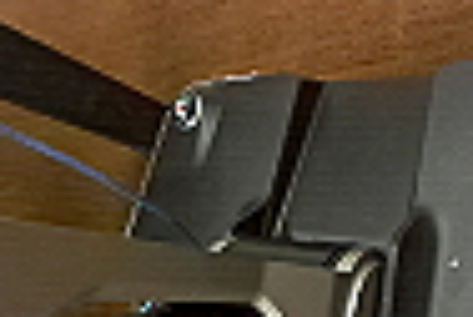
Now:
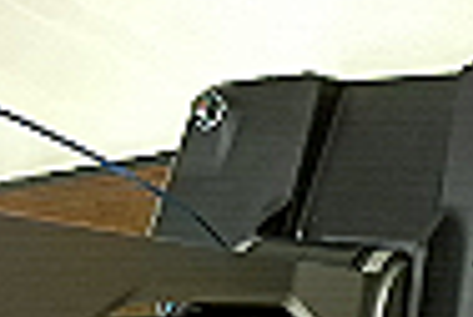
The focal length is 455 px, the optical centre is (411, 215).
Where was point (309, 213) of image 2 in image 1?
[288, 212]
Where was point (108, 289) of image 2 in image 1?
[72, 288]
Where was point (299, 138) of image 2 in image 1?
[279, 137]
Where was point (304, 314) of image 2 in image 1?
[274, 313]
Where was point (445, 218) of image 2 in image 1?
[419, 218]
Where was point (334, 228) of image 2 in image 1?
[311, 228]
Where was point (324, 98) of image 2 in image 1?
[304, 96]
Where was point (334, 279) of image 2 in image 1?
[304, 278]
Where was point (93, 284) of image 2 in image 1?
[56, 283]
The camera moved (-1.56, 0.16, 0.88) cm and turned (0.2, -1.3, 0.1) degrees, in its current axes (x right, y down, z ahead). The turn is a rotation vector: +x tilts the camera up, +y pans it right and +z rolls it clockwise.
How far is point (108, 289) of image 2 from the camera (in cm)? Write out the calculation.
Match in image 1: (72, 288)
Lens distortion: small
Corrected for the turn = (72, 288) rotated by (-0.2, 1.3, -0.1) degrees = (88, 289)
Parallax in x = 88 − 108 = -20 px
Pixels from centre = 88 − 411 = -323 px
Depth = (focal length × move right − pixels from centre × move ahead) / parallax = (455 × (-1.56) − (-323) × 0.88) / (-20) = (-709.8 − (-284.24)) / (-20) = -425.56 / (-20) = 21.3 cm
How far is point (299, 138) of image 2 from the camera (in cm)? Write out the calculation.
Match in image 1: (279, 137)
Lens distortion: small
Corrected for the turn = (279, 137) rotated by (-0.2, 1.3, -0.1) degrees = (290, 139)
Parallax in x = 290 − 299 = -9 px, too small to triangulate
Depth ≈ 57.2 cm
